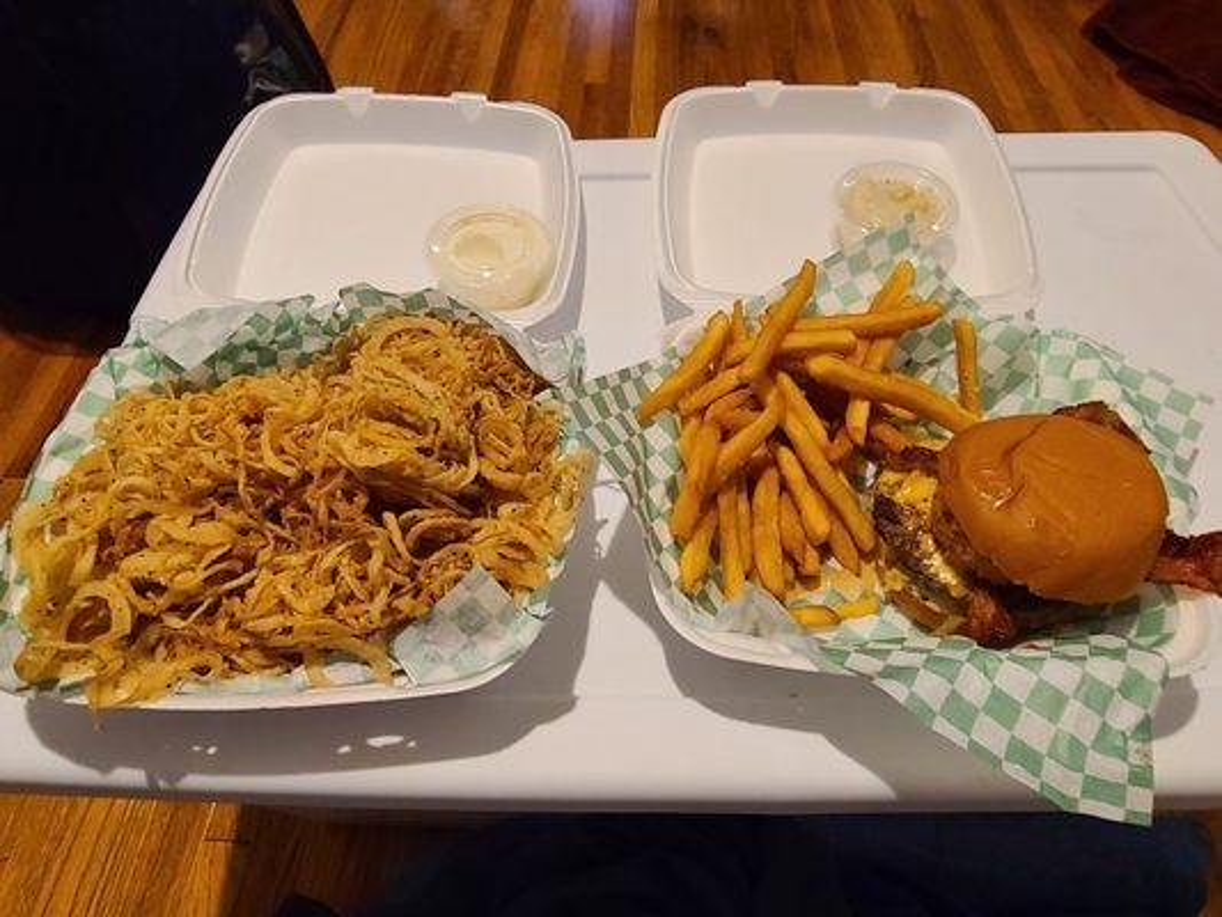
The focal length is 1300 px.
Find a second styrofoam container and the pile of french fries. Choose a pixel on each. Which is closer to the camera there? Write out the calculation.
Second styrofoam container: at (778, 654), depth ≈ 44.0 cm
Pile of french fries: at (796, 436), depth ≈ 48.8 cm
Comparison: 44.0 < 48.8
Closer: second styrofoam container
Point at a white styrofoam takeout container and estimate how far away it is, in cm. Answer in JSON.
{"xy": [365, 230], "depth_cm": 65.7}
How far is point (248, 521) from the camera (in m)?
0.46
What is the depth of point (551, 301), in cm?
57.6
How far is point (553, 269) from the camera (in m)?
0.60
